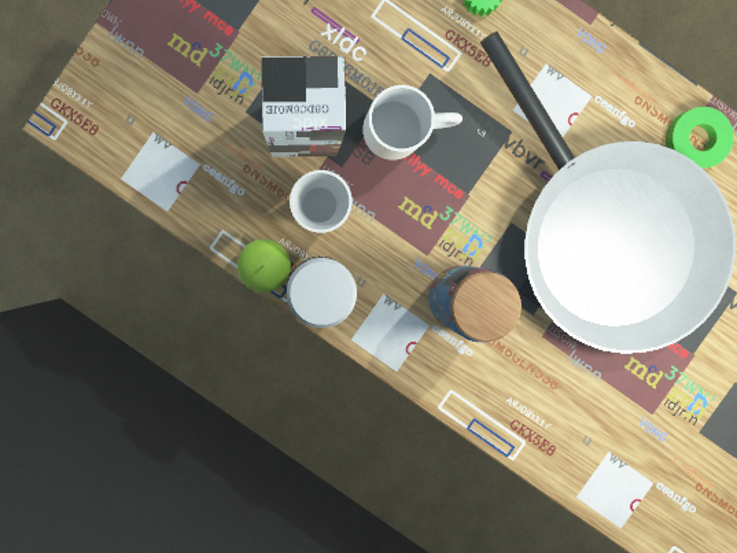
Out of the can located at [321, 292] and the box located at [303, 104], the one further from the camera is the can.
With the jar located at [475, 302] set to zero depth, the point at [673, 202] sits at fifteen centimetres.
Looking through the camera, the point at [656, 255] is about ninety-six centimetres away.
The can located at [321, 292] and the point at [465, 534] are one hundred nine centimetres apart.
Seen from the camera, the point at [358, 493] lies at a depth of one hundred seventy-two centimetres.
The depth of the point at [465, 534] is one hundred seventy-four centimetres.
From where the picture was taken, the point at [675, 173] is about ninety-four centimetres away.
